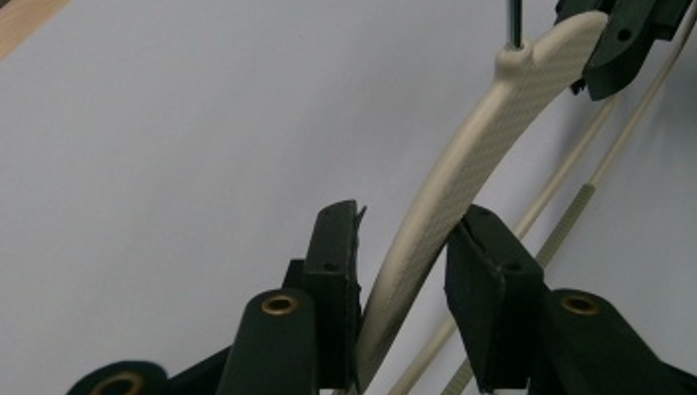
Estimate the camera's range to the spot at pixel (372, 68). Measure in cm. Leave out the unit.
31
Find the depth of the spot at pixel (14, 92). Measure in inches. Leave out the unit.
13
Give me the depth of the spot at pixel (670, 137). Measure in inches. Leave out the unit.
10
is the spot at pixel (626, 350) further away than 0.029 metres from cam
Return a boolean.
true
